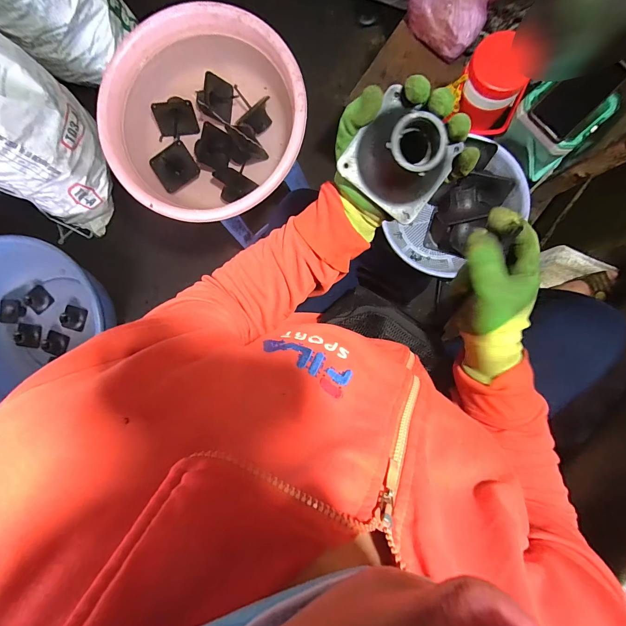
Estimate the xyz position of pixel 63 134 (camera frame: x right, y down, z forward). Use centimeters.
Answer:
(-75.7, -54.2, 95.9)

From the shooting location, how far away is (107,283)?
131.7 centimetres

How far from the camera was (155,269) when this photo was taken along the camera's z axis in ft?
4.27

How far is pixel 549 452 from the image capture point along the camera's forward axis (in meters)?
0.33

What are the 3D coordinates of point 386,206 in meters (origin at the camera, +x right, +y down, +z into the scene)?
(0.072, -0.104, 0.307)

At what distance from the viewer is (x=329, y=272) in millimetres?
351

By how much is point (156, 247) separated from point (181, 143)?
25.66 inches

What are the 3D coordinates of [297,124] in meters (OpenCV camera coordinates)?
(-0.031, -0.378, 0.635)

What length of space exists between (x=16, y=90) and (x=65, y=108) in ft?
0.47

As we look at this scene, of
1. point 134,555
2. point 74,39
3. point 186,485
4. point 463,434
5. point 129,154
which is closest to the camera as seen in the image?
point 134,555

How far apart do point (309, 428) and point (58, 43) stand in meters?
1.48

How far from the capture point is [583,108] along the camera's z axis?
0.58m

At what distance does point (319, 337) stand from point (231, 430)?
11.4 centimetres

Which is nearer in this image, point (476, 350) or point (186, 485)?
point (186, 485)

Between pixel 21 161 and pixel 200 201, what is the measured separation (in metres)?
0.61

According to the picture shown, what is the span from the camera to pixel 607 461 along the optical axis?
462 mm

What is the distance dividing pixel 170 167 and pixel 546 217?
3.923ft

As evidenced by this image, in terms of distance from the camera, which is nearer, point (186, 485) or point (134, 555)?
point (134, 555)

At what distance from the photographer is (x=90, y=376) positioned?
0.17 metres

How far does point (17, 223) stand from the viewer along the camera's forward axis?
1597 mm

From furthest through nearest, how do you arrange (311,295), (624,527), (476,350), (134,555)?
(624,527)
(311,295)
(476,350)
(134,555)

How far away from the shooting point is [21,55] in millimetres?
866

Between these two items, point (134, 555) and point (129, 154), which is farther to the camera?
point (129, 154)
